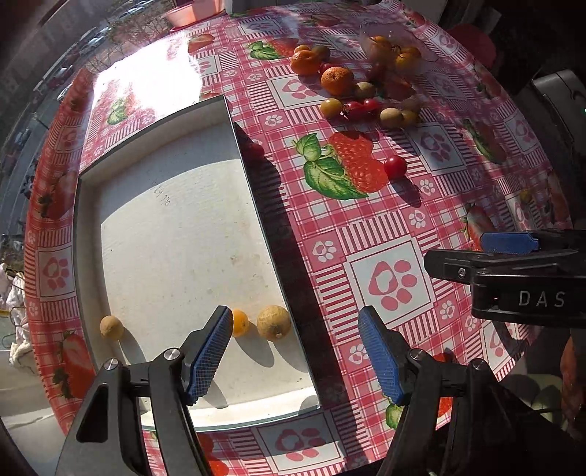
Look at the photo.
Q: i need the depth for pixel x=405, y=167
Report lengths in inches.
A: Roughly 7.1 in
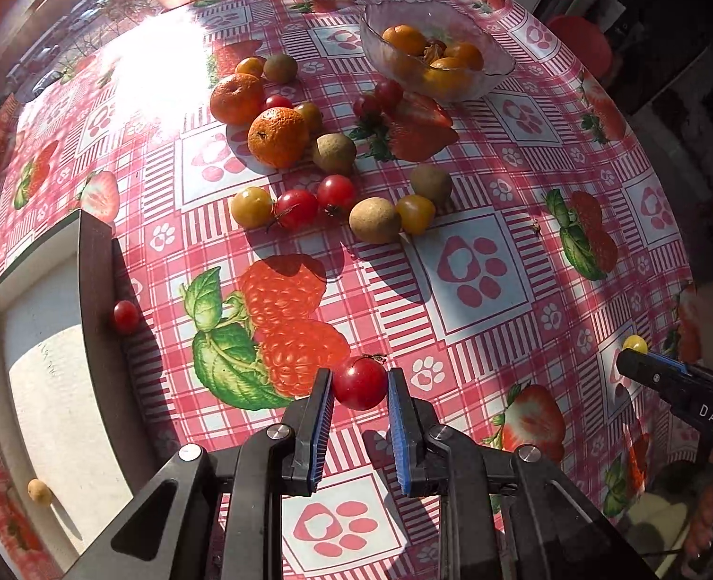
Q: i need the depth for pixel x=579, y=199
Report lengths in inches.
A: Roughly 7.3 in
